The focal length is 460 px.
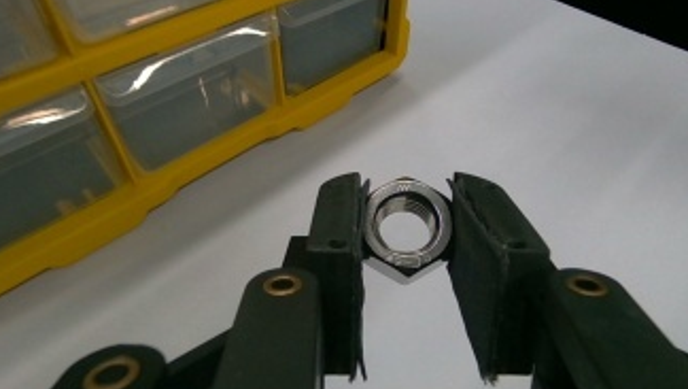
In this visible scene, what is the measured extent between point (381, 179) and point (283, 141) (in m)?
0.086

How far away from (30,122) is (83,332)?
118 mm

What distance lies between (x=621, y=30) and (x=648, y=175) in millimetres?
234

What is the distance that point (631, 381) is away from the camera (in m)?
0.051

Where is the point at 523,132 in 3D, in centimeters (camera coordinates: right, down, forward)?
(15.1, -5.2, 38.1)

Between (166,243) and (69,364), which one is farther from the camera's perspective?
(166,243)

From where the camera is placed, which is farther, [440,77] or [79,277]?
[440,77]

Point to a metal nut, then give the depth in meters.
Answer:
(408,228), 0.312 meters

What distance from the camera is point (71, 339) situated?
0.858 ft

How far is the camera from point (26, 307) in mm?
274

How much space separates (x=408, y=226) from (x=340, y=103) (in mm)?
134

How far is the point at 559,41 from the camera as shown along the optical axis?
1.571ft

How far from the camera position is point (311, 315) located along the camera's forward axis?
65 millimetres

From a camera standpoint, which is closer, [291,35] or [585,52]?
[291,35]

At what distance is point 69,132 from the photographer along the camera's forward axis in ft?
0.838

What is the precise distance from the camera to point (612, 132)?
0.382 meters

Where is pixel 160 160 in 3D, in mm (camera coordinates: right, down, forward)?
(-121, -23, 308)

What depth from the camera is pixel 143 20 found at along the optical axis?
0.814 ft
